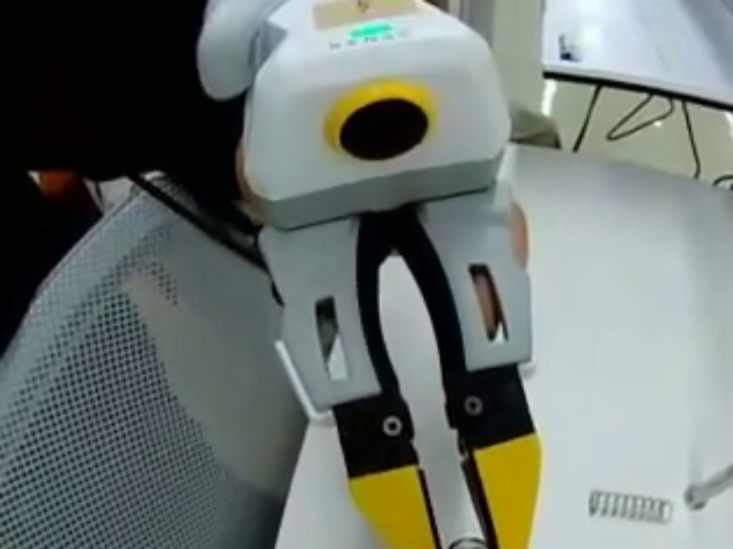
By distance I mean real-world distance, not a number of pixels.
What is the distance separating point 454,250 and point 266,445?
0.688 feet

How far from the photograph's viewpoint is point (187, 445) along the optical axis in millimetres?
258

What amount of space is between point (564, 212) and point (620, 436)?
0.217 m

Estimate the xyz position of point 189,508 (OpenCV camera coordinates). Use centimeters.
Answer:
(-10.8, 12.8, 25.1)

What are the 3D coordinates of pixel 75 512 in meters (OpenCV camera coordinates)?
(-0.153, 0.107, 0.197)

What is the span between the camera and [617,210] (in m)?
0.418

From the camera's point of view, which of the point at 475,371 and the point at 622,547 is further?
the point at 622,547

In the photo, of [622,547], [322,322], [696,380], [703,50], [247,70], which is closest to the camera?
[247,70]

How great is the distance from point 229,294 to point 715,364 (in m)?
0.348

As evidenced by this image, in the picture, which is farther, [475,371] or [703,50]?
[703,50]

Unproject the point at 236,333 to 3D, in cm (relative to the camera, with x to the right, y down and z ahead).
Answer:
(-8.0, 3.3, 29.5)

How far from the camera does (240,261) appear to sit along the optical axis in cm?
29.6

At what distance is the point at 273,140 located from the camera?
0.124m

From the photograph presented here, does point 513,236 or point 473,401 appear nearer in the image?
point 473,401

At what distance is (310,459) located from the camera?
0.987ft

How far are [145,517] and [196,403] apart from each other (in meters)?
0.072

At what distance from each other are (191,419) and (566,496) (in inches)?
9.05

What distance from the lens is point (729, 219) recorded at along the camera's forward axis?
402 millimetres

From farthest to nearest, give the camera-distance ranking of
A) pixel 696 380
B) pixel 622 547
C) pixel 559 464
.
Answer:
1. pixel 696 380
2. pixel 559 464
3. pixel 622 547

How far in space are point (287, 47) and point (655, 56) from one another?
1.242ft

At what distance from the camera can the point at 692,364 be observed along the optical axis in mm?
305

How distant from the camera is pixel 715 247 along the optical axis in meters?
0.379

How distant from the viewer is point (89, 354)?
0.722 feet
